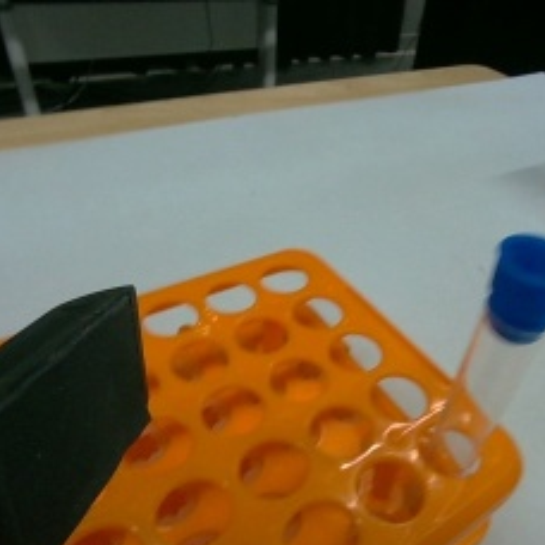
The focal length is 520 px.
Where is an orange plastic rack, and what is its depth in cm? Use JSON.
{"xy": [273, 479], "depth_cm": 14.1}
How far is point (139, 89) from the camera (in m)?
1.94
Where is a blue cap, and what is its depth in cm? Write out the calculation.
Location: (536, 264)
Edges: (520, 340), (543, 237)
Apparent size = sqrt((543 - 520)^2 + (340 - 237)^2) = 106 px
Actual size ≈ 2.2 cm
Depth = focal length * actual size / apparent size = 520 * 2.2 / 106 = 10.8 cm
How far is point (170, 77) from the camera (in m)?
2.06
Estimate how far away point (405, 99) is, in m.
0.50
